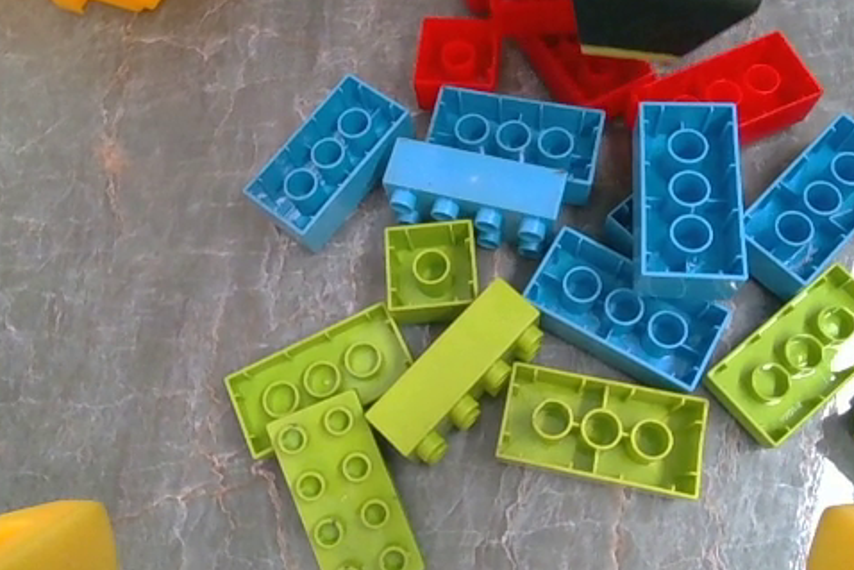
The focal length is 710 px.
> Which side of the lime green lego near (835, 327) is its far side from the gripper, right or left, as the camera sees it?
Right
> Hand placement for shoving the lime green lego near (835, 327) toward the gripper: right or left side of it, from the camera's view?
Right
